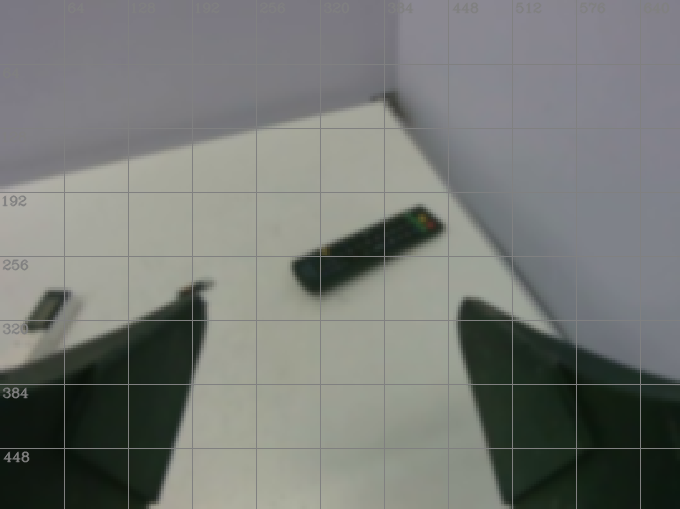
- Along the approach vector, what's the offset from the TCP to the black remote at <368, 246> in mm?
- 230 mm.
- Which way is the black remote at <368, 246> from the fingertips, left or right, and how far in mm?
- Right 37 mm.
